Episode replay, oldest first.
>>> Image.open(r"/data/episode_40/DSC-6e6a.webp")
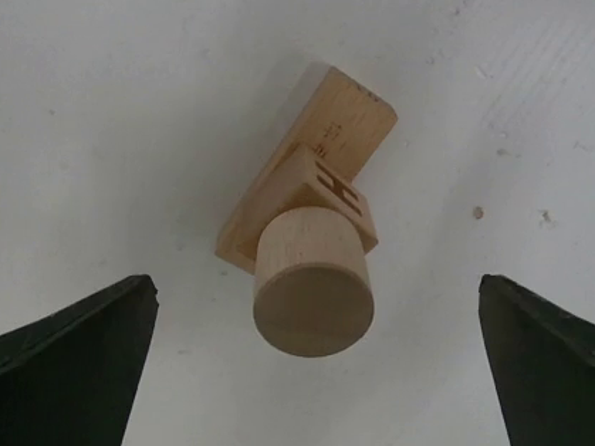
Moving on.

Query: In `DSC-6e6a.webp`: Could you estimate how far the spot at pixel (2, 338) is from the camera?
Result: 10.3 centimetres.
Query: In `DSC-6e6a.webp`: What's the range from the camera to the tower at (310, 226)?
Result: 14.5 centimetres.
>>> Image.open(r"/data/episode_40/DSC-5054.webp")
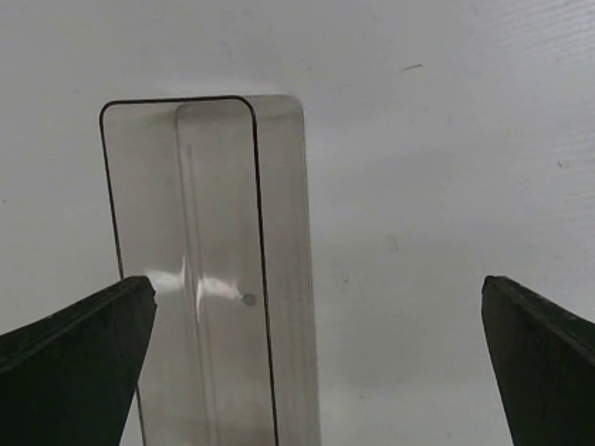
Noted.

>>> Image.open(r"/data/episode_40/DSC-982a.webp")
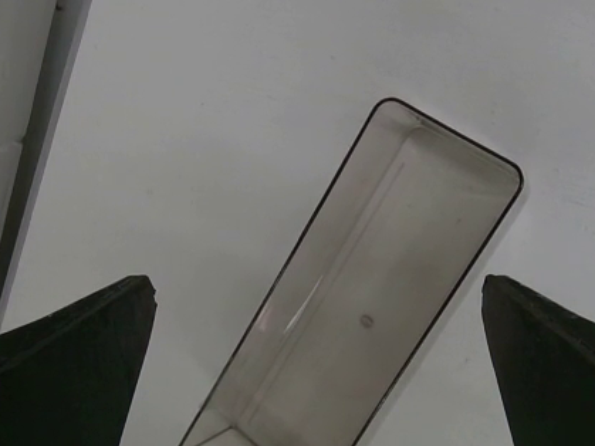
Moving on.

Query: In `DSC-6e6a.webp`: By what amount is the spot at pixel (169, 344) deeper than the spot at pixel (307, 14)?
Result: 6.1 centimetres.
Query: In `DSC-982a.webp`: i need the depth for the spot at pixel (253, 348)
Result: 34.8 centimetres.
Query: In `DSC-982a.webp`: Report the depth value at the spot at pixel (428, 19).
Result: 31.0 centimetres.
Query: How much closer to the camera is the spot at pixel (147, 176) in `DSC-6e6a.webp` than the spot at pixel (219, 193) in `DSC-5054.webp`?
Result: 11.7 centimetres.
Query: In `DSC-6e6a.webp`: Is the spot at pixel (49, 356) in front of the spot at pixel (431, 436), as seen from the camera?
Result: Yes.
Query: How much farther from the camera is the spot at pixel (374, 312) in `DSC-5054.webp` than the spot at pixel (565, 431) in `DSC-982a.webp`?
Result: 20.2 centimetres.
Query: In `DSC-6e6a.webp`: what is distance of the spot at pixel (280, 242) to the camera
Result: 14.3 centimetres.
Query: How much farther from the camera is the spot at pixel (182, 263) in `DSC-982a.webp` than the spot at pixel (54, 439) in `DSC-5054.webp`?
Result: 27.7 centimetres.
